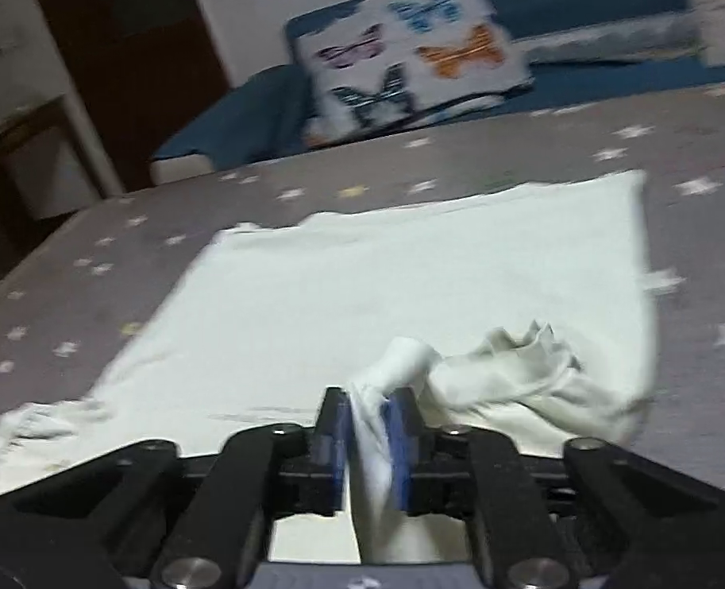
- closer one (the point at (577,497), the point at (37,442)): The point at (577,497).
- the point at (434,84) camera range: 62.9 inches.
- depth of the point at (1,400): 18.4 inches.
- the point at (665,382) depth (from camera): 10.5 inches.
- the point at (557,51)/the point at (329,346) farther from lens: The point at (557,51).
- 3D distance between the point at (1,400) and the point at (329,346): 12.9 inches.
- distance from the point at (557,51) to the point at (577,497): 74.8 inches.
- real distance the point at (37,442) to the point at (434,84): 58.1 inches.
